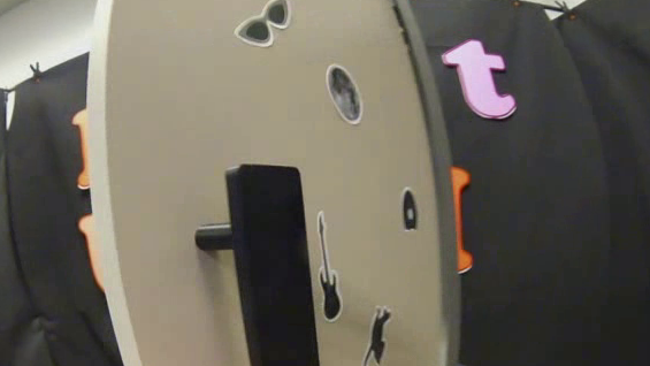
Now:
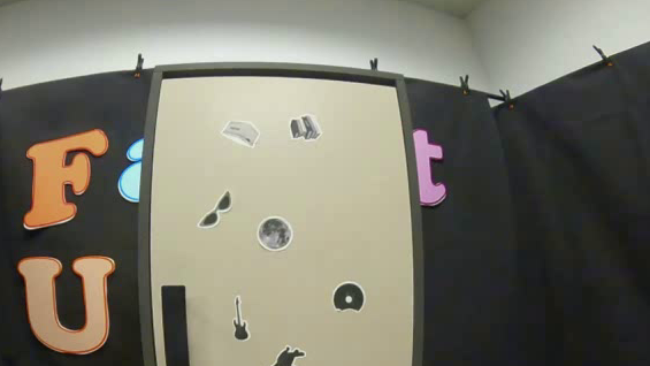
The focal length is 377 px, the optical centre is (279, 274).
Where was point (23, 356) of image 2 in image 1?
[92, 309]
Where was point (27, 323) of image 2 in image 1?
[92, 278]
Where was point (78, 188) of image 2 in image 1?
hidden
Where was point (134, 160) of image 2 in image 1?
hidden
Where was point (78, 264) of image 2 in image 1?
hidden
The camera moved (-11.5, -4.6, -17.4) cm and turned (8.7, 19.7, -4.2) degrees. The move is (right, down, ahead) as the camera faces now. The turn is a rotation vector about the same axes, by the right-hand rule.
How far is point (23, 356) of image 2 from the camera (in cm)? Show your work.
Match in image 1: (92, 309)
Lens distortion: too large to triangulate
Depth by eye ≈ 90.1 cm
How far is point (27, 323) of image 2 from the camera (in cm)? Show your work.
Match in image 1: (92, 278)
Lens distortion: too large to triangulate
Depth by eye ≈ 91.0 cm
